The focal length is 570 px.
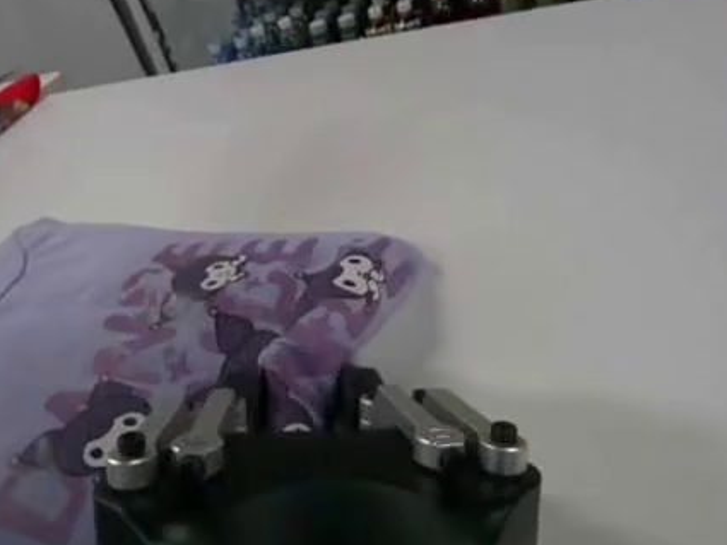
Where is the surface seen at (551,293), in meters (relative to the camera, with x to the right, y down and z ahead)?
(0.082, 0.009, 0.255)

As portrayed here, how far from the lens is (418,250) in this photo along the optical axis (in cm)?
28.7

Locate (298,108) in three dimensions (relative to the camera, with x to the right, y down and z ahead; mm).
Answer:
(-54, -133, 465)

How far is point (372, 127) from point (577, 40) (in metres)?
0.16

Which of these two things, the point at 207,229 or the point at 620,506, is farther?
the point at 207,229

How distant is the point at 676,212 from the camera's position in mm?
272

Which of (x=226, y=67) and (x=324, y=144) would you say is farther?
(x=226, y=67)

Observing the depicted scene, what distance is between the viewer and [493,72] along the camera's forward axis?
0.42 metres

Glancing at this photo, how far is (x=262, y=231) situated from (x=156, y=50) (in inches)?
89.94

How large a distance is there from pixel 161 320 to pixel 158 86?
405mm

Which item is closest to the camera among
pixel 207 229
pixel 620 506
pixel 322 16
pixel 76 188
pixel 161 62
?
pixel 620 506

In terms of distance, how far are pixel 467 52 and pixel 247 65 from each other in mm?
230

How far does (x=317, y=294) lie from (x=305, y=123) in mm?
216

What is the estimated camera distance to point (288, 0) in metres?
1.53

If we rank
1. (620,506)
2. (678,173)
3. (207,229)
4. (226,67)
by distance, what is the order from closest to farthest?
(620,506) → (678,173) → (207,229) → (226,67)

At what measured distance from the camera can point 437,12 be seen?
4.195ft

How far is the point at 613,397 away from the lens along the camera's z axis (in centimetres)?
21.1

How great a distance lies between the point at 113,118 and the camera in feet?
1.86

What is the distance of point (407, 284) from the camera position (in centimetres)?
27.2

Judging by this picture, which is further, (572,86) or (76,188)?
(76,188)

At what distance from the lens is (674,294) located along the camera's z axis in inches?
9.37

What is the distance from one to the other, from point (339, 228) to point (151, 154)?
23.7cm

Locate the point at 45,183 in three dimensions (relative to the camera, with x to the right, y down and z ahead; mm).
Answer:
(-290, -81, 496)
